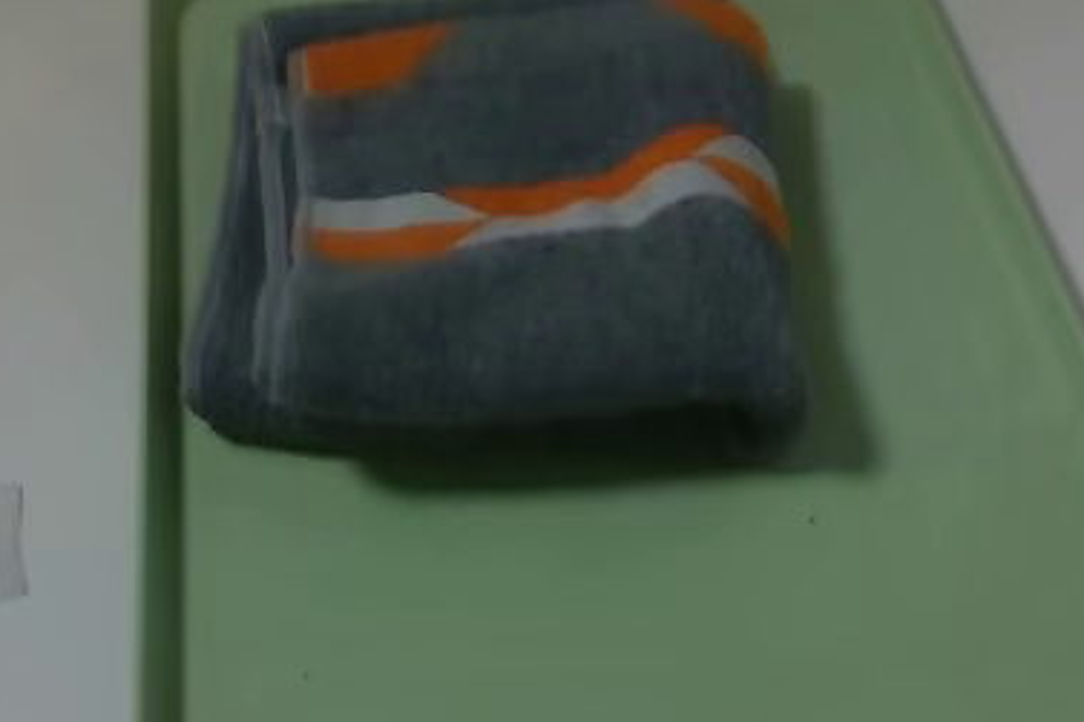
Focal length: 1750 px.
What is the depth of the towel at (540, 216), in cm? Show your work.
True size: about 16.4 cm
Endpoints: (220, 221), (786, 213)
Size in pixels = sqrt((786 - 220)^2 + (221 - 213)^2) = 566 px
Depth = focal length * true size / size in pixels = 1750 * 16.4 / 566 = 50.7 cm
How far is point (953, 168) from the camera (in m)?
0.552
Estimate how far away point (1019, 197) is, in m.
0.534
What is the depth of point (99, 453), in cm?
49.5
